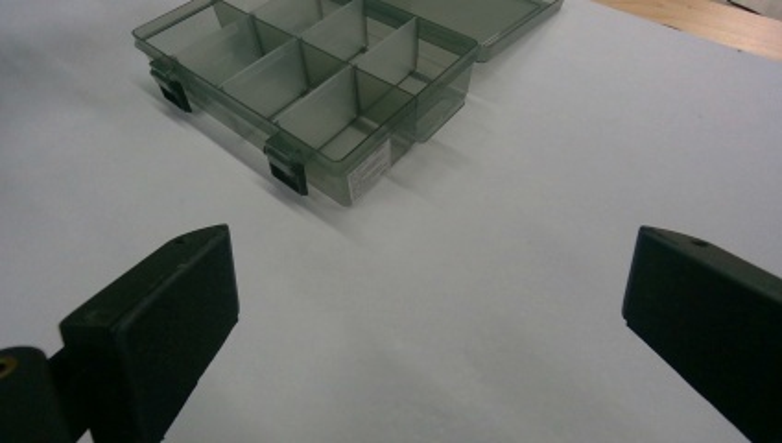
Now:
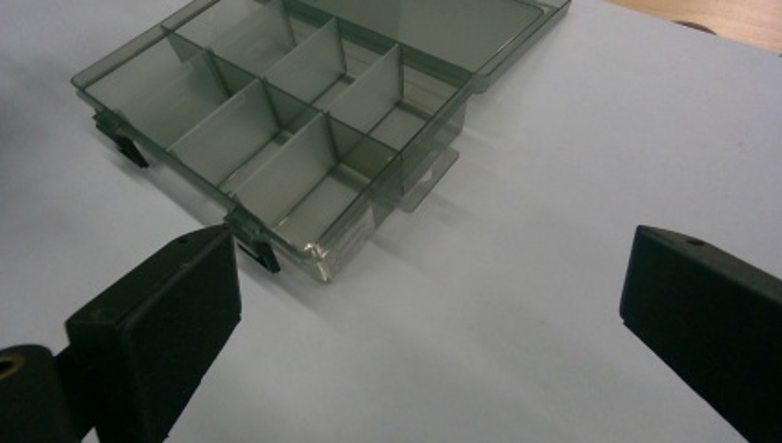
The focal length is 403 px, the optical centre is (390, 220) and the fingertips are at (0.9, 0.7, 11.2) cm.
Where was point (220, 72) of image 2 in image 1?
[259, 36]
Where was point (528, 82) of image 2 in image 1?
[523, 60]
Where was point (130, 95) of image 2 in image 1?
[185, 45]
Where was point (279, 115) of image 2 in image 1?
[309, 74]
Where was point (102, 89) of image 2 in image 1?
[159, 41]
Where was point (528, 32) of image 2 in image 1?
[525, 19]
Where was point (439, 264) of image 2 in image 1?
[444, 196]
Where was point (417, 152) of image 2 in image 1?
[430, 98]
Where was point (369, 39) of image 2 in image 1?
[389, 14]
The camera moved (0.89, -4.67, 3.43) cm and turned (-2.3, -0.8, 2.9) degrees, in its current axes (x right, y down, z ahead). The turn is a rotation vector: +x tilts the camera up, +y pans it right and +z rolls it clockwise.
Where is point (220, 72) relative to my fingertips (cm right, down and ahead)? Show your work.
In image 1: (259, 36)
Lens distortion: small
Without the rotation = (259, 36) rotated by (2.3, 0.8, -2.9) degrees = (253, 24)
Disparity in y = 24 − 72 = -48 px
Pixels from centre = 24 − 220 = -196 px
Depth = (focal length × move down − pixels from centre × move ahead) ÷ disparity = (403 × (-4.67) − (-196) × 3.43) ÷ (-48) = (-1882.01 − (-672.28)) ÷ (-48) = -1209.73 ÷ (-48) = 25.2 cm
Right of the camera = (x − centre x) × depth ÷ focal length = (220 − 390) × 25.2 ÷ 403 = -10.6 cm
Down from the camera = (y − centre y) × depth ÷ focal length = (72 − 220) × 25.2 ÷ 403 = -9.3 cm
Offset = (right, down, depth) − fingertips = (-10.6, -9.3, 25.2) − (0.9, 0.7, 11.2) = (-11.5, -10.0, 14.0) cm
Between the fingers? no
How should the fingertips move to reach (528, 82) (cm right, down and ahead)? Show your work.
In image 1: (523, 60)
Lens distortion: small
Without the rotation = (523, 60) rotated by (2.3, 0.8, -2.9) degrees = (523, 33)
Disparity in y = 33 − 82 = -49 px
Pixels from centre = 33 − 220 = -187 px
Depth = (focal length × move down − pixels from centre × move ahead) ÷ disparity = (403 × (-4.67) − (-187) × 3.43) ÷ (-49) = (-1882.01 − (-641.41)) ÷ (-49) = -1240.6 ÷ (-49) = 25.3 cm
Right of the camera = (x − centre x) × depth ÷ focal length = (528 − 390) × 25.3 ÷ 403 = 8.7 cm
Down from the camera = (y − centre y) × depth ÷ focal length = (82 − 220) × 25.3 ÷ 403 = -8.7 cm
Offset = (right, down, depth) − fingertips = (8.7, -8.7, 25.3) − (0.9, 0.7, 11.2) = (7.8, -9.4, 14.1) cm
Between the fingers? no
